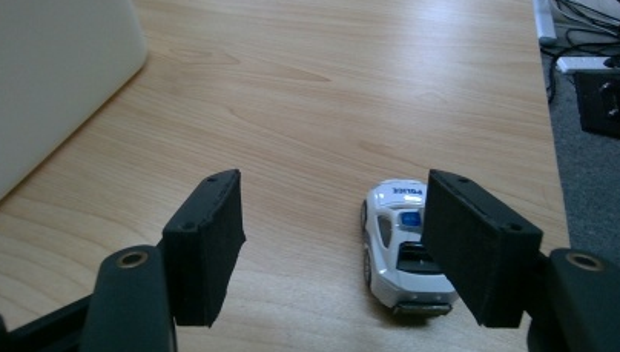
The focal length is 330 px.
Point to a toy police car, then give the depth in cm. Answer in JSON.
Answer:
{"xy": [399, 251], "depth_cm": 13.4}

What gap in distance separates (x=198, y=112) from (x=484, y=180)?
0.602ft

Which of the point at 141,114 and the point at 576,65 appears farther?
the point at 576,65

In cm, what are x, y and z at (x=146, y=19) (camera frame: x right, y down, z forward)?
(-14.5, -13.9, 29.2)

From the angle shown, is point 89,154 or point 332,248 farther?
point 89,154

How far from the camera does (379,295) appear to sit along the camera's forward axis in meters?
0.14

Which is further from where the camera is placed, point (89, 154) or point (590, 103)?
point (590, 103)

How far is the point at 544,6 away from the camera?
1.42 m

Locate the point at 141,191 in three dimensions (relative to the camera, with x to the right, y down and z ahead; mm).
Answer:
(-95, 9, 187)

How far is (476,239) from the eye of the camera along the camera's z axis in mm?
76

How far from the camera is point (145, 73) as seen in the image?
24.8 centimetres

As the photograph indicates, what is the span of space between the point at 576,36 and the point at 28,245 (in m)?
1.80

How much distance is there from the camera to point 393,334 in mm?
145

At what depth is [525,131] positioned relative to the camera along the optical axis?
216 mm

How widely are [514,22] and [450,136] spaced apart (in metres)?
0.16

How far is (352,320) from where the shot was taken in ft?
0.49

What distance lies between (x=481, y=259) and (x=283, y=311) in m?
0.10

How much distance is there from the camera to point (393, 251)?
0.14 m
